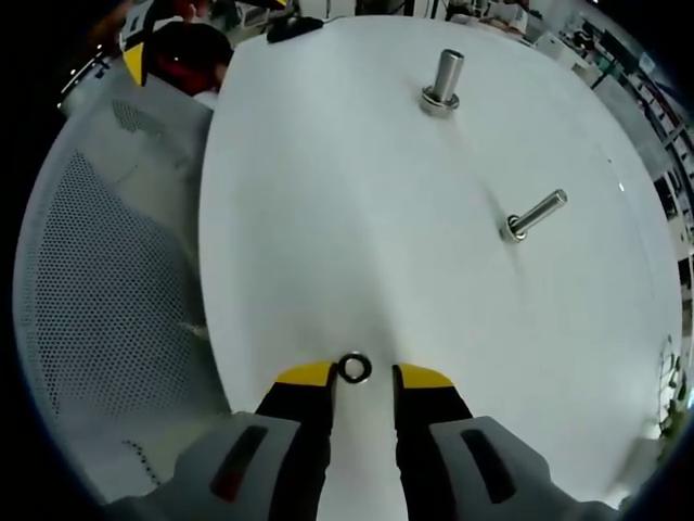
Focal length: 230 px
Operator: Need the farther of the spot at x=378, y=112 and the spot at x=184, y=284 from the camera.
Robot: the spot at x=378, y=112
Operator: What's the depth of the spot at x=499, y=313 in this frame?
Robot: 5.0 in
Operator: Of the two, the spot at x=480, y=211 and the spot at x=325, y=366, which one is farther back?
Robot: the spot at x=480, y=211
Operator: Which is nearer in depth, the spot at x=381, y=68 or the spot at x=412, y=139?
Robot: the spot at x=412, y=139
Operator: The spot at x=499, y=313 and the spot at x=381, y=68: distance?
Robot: 10.8 in
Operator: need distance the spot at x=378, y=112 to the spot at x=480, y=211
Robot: 4.8 in
